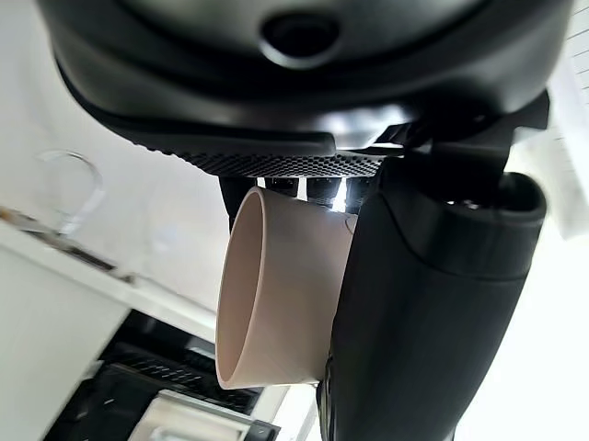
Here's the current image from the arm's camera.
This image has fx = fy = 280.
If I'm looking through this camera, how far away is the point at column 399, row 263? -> ~6.5 cm
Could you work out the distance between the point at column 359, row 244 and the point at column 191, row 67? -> ~5.3 cm
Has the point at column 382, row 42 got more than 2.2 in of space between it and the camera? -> no
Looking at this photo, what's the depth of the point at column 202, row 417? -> ~76.7 cm
